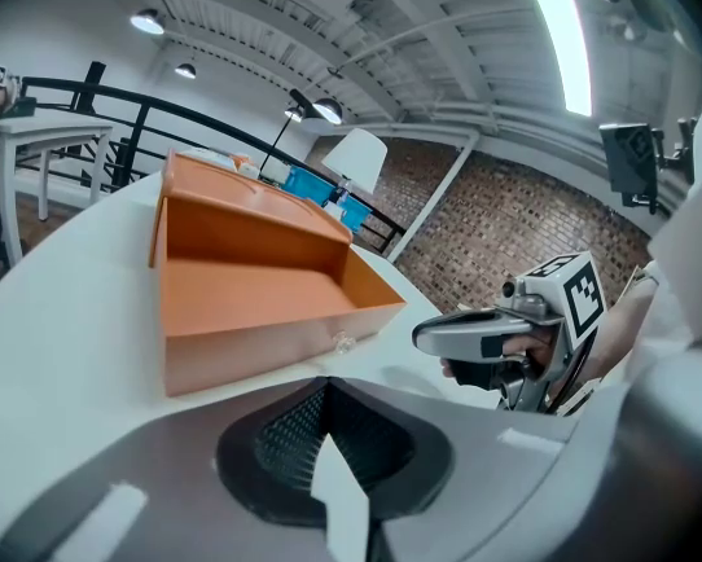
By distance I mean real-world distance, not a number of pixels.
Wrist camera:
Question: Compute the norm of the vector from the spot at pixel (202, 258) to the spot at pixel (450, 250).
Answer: about 8 feet

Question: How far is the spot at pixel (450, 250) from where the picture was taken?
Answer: about 7 feet

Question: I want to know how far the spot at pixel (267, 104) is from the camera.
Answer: about 10 feet

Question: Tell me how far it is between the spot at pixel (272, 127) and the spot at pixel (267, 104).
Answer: about 2 feet

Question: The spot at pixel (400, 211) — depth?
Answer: about 8 feet

